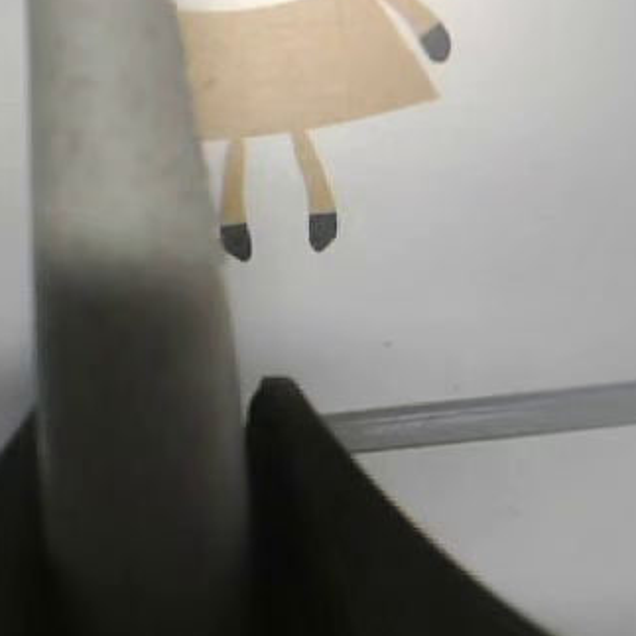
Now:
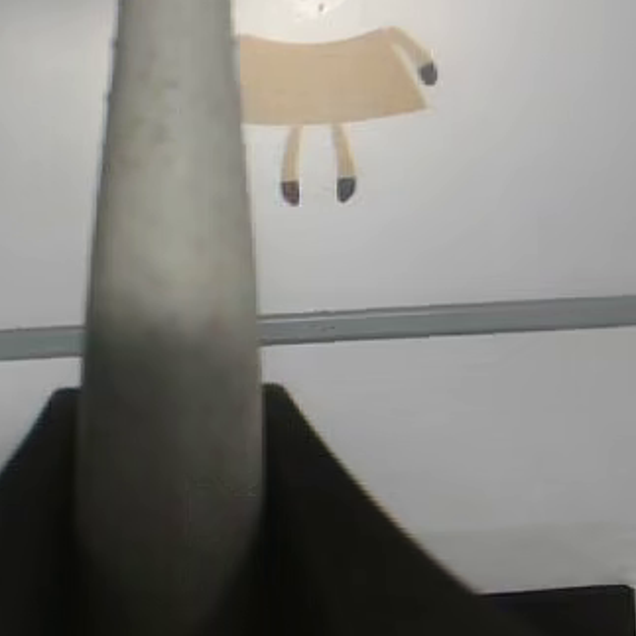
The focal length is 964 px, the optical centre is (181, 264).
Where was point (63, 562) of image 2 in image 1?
on the gripper
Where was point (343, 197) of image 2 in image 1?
[319, 244]
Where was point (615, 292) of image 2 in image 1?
out of view
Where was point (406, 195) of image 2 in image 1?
[413, 233]
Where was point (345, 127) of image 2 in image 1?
[313, 135]
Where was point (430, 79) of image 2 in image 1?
[438, 52]
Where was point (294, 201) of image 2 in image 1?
[244, 254]
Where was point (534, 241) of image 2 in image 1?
[619, 290]
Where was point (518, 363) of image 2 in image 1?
[603, 472]
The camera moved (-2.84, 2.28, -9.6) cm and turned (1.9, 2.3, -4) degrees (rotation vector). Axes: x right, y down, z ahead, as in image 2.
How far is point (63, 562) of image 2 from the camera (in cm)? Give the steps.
In image 1: it moves with the camera, so can't triangulate
Depth by eye ≈ 8.6 cm
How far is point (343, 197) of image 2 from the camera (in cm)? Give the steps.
In image 1: (319, 244)
Lens distortion: small
Corrected for the turn = (319, 244) rotated by (-1.9, -2.3, 4) degrees = (280, 284)
Parallax in y = 284 − 197 = 87 px
Pixels from centre = 284 − 264 = 20 px
Depth = (focal length × move down − pixels from centre × move ahead) / parallax = (964 × 2.28 − 20 × (-9.6)) / 87 = (2197.92 − (-192)) / 87 = 2389.92 / 87 = 27.5 cm
